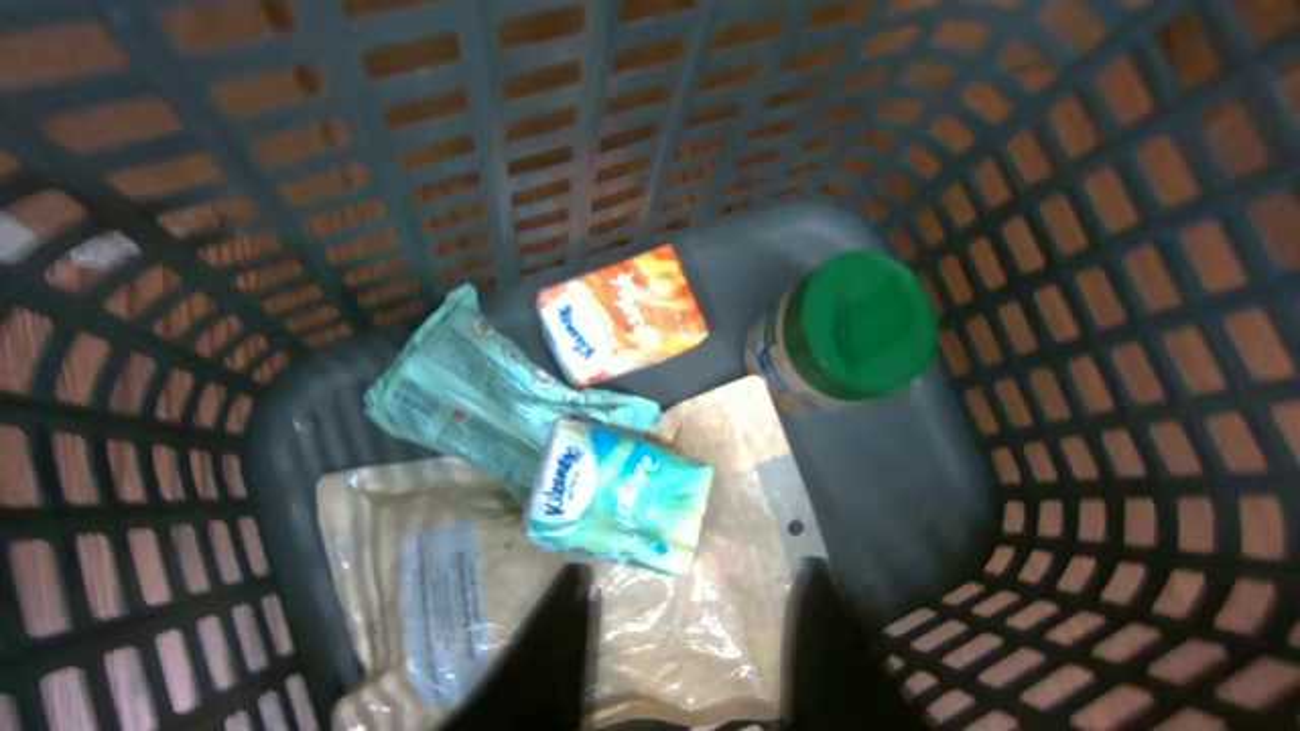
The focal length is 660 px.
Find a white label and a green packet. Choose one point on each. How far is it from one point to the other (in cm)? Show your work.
White label: at (449, 632), depth ~ 28.5 cm
Green packet: at (462, 396), depth ~ 31.0 cm
Difference across the image ~ 10.1 cm
Depth difference = 31.0 - 28.5 = 2.5 cm
Distance = sqrt(difference across the image**2 + depth difference**2) = sqrt(10.1**2 + 2.5**2) = 10.4 cm
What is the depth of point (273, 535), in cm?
29.7
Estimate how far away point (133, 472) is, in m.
0.22
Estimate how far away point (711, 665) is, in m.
0.30
